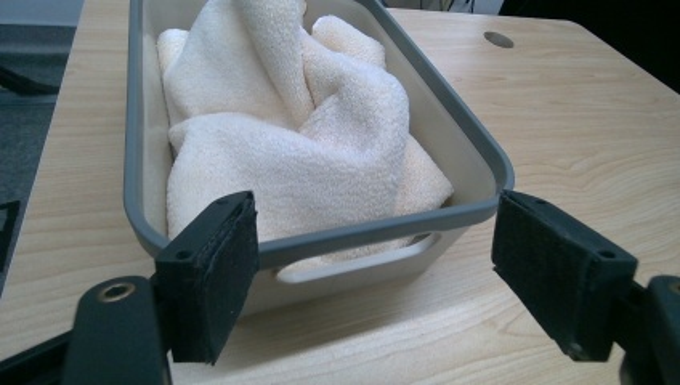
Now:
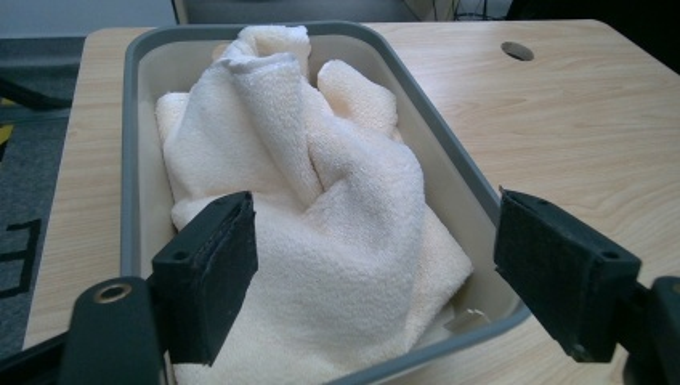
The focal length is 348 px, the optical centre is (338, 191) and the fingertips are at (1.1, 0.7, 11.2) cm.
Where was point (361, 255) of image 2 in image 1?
[350, 154]
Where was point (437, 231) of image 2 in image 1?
[420, 155]
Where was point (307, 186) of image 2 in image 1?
[300, 102]
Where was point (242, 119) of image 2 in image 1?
[242, 43]
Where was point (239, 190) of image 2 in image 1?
[237, 112]
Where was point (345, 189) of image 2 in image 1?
[336, 102]
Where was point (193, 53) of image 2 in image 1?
out of view
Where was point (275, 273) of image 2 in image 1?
[268, 169]
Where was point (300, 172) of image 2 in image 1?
[295, 87]
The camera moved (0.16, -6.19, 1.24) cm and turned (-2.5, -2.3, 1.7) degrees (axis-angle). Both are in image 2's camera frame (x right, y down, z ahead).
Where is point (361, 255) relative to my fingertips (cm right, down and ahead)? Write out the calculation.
Match in image 1: (350, 154)
Lens distortion: small
With the camera's turn undone = (350, 154) rotated by (2.5, 2.3, -1.7) degrees = (363, 138)
Parallax in y = 138 − 255 = -117 px
Pixels from centre = 138 − 191 = -53 px
Depth = (focal length × move down − pixels from centre × move ahead) ÷ parallax = (348 × (-6.19) − (-53) × 1.24) ÷ (-117) = (-2154.12 − (-65.72)) ÷ (-117) = -2088.4 ÷ (-117) = 17.8 cm
Right of the camera = (x − centre x) × depth ÷ focal length = (361 − 338) × 17.8 ÷ 348 = 1.2 cm
Down from the camera = (y − centre y) × depth ÷ focal length = (255 − 191) × 17.8 ÷ 348 = 3.3 cm
Offset = (right, down, depth) − fingertips = (1.2, 3.3, 17.8) − (1.1, 0.7, 11.2) = (0.1, 2.6, 6.6) cm
If I closed now, would that point be between the fingertips? no
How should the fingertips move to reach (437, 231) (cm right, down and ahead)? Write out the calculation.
Match in image 1: (420, 155)
Lens distortion: small
With the camera's turn undone = (420, 155) rotated by (2.5, 2.3, -1.7) degrees = (434, 136)
Parallax in y = 136 − 231 = -95 px
Pixels from centre = 136 − 191 = -55 px
Depth = (focal length × move down − pixels from centre × move ahead) ÷ parallax = (348 × (-6.19) − (-55) × 1.24) ÷ (-95) = (-2154.12 − (-68.2)) ÷ (-95) = -2085.92 ÷ (-95) = 22.0 cm
Right of the camera = (x − centre x) × depth ÷ focal length = (437 − 338) × 22.0 ÷ 348 = 6.3 cm
Down from the camera = (y − centre y) × depth ÷ focal length = (231 − 191) × 22.0 ÷ 348 = 2.5 cm
Offset = (right, down, depth) − fingertips = (6.3, 2.5, 22.0) − (1.1, 0.7, 11.2) = (5.2, 1.8, 10.8) cm
If I closed now, would that point be between the fingertips? no
